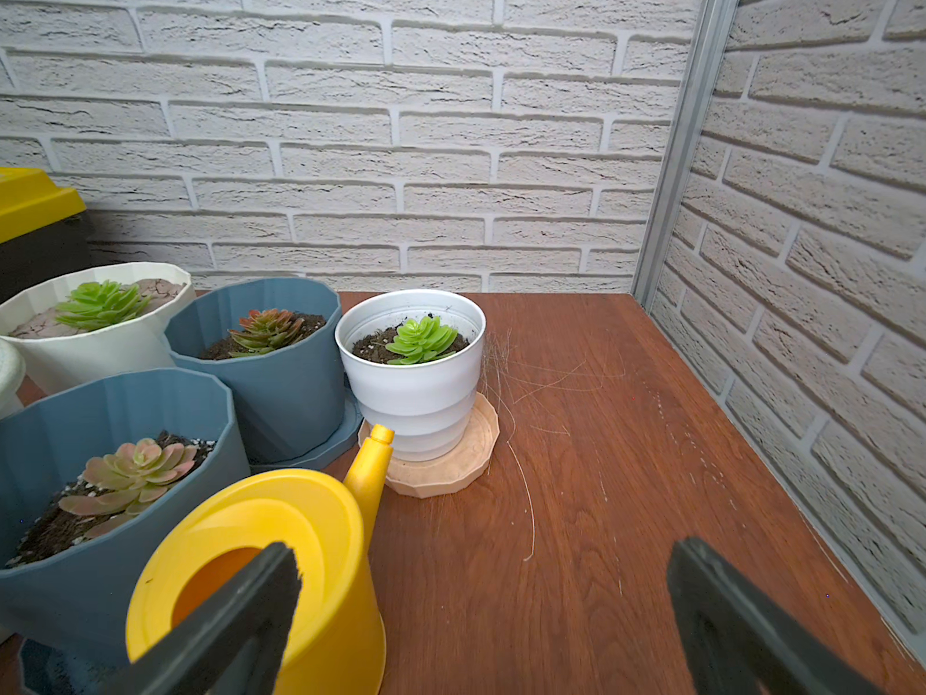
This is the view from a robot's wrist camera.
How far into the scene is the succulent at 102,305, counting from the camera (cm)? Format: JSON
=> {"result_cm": 34.6}
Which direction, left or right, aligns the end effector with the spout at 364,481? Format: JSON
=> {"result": "left"}
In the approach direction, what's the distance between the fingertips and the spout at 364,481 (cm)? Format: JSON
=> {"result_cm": 10.9}
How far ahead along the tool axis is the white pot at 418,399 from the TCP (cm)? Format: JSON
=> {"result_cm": 19.3}
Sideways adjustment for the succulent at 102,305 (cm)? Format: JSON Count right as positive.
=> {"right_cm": -34.4}
